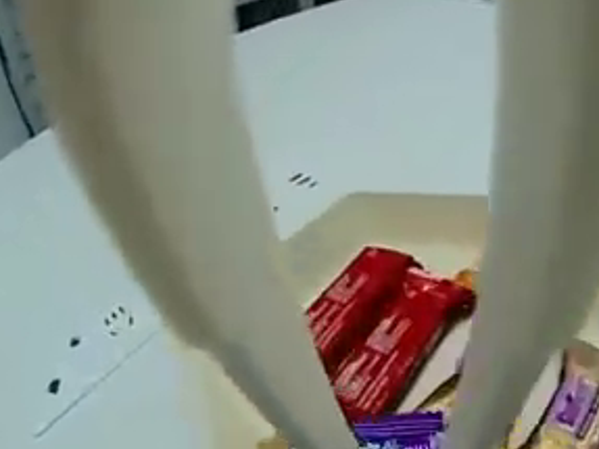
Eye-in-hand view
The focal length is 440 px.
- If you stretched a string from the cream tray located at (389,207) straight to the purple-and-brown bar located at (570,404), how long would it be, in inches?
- Best guess: 5.6 in.
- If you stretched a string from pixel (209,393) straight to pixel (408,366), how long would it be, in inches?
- Best guess: 3.3 in.
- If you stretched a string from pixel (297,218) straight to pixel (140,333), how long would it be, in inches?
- Best guess: 4.9 in.
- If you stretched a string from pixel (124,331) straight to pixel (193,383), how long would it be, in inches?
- Best guess: 2.7 in.
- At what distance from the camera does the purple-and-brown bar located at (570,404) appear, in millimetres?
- About 129 mm.
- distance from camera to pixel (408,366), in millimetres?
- Roughly 168 mm from the viewpoint.
